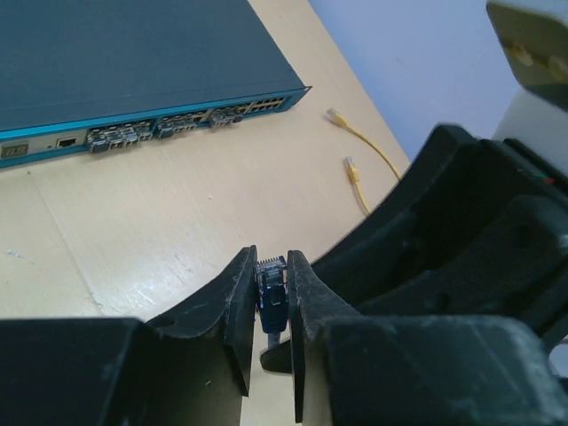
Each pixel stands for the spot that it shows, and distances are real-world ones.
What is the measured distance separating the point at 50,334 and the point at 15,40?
0.318 meters

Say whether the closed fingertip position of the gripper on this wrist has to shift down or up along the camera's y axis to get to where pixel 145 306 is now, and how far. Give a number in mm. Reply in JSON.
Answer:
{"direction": "down", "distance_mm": 54}

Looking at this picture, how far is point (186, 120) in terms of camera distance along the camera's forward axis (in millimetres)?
350

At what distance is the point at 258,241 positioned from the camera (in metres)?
0.368

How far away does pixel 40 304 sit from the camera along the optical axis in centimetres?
23.3

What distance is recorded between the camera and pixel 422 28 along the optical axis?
2.031 ft

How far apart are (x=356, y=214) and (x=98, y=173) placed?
1.076 feet

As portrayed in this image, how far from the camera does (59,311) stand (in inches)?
9.36

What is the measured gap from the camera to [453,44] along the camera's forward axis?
59.7 centimetres

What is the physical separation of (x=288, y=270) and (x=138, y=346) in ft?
0.260

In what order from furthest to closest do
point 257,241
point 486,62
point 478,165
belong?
point 486,62 > point 257,241 > point 478,165

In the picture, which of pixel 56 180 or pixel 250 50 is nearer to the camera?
pixel 56 180

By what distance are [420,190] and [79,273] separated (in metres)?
0.242

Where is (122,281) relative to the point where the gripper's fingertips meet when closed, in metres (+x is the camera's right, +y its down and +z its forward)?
(-0.123, 0.034, 0.121)

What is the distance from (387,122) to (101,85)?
0.561m

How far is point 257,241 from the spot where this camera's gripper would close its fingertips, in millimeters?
220

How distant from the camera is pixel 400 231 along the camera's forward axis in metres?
0.151

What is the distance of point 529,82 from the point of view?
0.436ft

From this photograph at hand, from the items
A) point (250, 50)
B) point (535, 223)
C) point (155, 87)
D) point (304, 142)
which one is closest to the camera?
point (535, 223)

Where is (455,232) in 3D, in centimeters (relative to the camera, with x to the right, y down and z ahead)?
(7.3, 0.6, 14.9)

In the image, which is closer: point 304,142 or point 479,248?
point 479,248

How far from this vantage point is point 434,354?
3.2 centimetres

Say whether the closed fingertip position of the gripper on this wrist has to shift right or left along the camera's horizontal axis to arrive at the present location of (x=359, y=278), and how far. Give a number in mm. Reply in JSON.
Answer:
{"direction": "right", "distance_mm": 41}

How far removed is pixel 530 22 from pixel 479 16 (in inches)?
22.59

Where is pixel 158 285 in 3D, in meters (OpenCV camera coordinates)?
(-0.106, 0.056, 0.286)

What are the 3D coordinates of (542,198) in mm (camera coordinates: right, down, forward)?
(76, -6, 102)

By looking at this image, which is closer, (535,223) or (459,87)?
(535,223)
